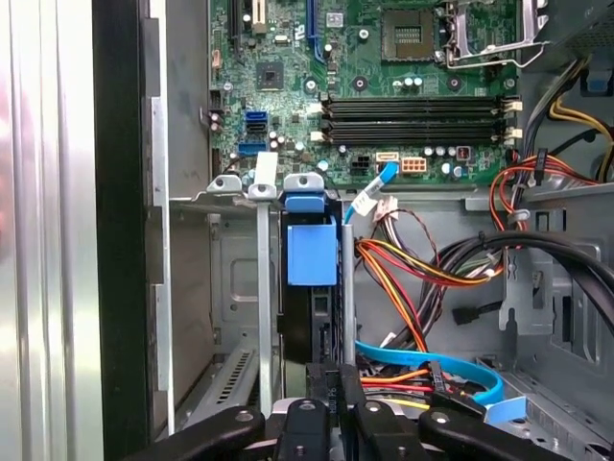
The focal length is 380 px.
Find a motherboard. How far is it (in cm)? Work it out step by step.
Position in the image: (340, 85)
Opposite edges: (209, 94), (513, 94)
Size in pixels = 513 - 209 = 304 px
Physical size: about 24.1 cm
Depth = focal length * physical size / size in pixels = 380 * 24.1 / 304 = 30.1 cm
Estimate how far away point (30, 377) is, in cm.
32.7
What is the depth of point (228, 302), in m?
0.320
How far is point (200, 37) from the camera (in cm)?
28.6
